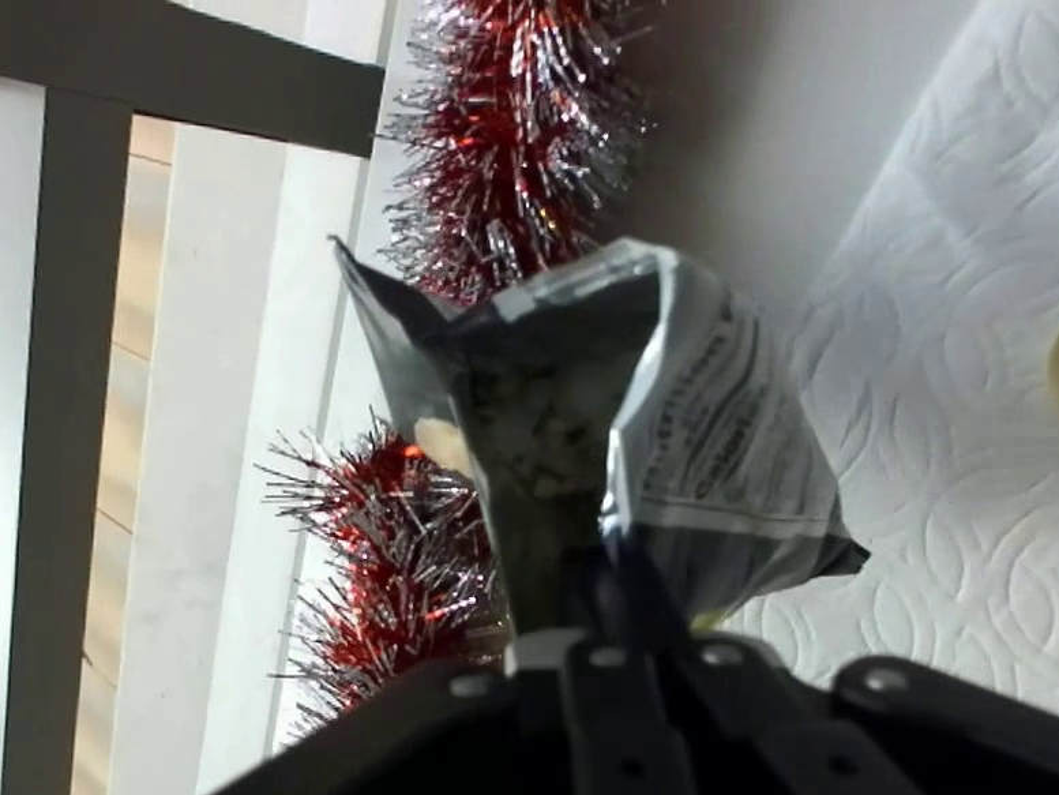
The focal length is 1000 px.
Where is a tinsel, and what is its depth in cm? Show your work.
Position in the image: (518, 124)
Opposite edges: (408, 152), (635, 152)
Size in pixels = 635 - 408 = 227 px
Real size ≈ 7.5 cm
Distance = focal length × real size / size in pixels = 1000 × 7.5 / 227 = 33.0 cm
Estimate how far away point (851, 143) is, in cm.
30.0
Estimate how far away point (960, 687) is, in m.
0.121
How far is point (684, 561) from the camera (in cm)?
17.1
